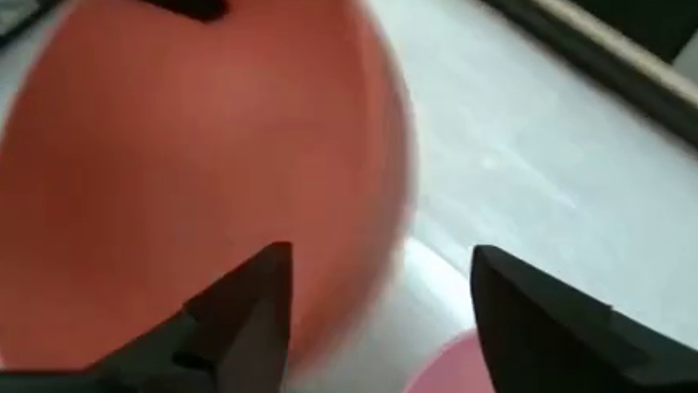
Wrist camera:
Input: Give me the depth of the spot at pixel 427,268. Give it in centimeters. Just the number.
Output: 38.5
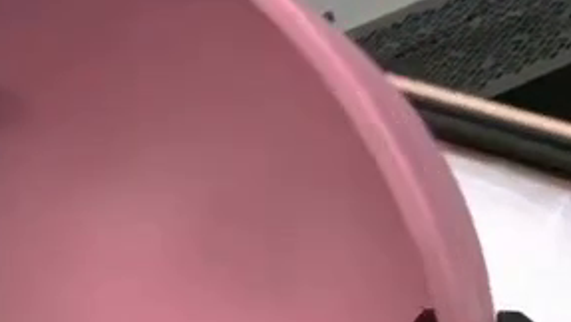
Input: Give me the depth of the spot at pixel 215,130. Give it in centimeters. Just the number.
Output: 16.1
